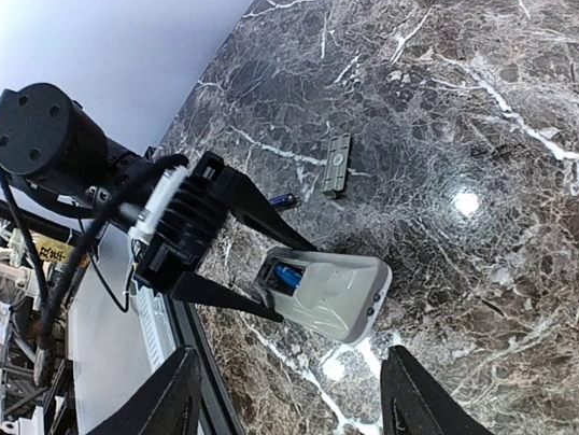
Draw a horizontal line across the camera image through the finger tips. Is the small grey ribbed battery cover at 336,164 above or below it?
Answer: Above.
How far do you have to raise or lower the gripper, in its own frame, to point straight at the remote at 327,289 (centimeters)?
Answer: Down: 6.1 centimeters.
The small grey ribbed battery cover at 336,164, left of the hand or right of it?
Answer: Right.
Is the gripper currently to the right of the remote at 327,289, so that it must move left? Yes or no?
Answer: No.
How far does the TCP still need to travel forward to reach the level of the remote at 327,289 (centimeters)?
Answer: 9.7 centimeters.
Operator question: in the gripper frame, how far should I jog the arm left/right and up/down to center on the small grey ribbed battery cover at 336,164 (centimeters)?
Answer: Right: 3.9 centimeters, down: 4.3 centimeters.
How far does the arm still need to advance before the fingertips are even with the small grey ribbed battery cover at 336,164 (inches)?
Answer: 9.4 inches.
